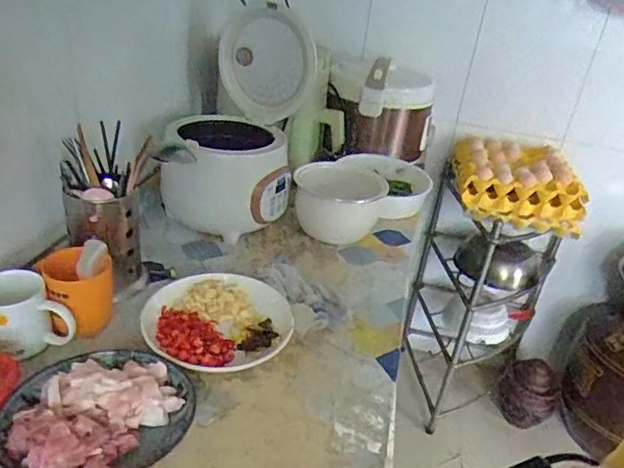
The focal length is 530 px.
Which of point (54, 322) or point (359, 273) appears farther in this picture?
point (359, 273)

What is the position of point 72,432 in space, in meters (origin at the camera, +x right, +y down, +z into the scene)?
(-0.238, 0.197, 0.525)

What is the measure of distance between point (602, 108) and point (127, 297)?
1.419 meters

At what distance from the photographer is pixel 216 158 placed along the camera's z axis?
34.47 inches

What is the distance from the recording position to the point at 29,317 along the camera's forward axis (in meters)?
0.646

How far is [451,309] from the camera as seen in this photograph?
68.02 inches

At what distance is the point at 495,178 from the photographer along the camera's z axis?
135.4 centimetres

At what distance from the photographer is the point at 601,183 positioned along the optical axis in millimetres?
1613

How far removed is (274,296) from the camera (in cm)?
80.1

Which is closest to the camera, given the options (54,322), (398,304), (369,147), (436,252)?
(54,322)

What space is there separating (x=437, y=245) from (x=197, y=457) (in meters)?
1.334

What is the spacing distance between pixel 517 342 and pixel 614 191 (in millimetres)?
589

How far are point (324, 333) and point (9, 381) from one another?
40.1cm

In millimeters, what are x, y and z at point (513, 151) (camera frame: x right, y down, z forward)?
(584, -239, 1534)

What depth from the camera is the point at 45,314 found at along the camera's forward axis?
65.7cm

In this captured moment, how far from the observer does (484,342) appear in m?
1.666

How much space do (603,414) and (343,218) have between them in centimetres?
113.2

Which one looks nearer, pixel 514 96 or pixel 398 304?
pixel 398 304

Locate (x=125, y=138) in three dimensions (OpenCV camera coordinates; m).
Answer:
(-0.393, -0.201, 1.114)

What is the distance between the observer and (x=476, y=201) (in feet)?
4.425

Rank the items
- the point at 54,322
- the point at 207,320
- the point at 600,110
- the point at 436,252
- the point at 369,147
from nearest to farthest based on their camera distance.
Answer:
the point at 54,322
the point at 207,320
the point at 369,147
the point at 600,110
the point at 436,252

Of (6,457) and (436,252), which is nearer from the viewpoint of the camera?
(6,457)

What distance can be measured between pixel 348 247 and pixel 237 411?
0.457 meters
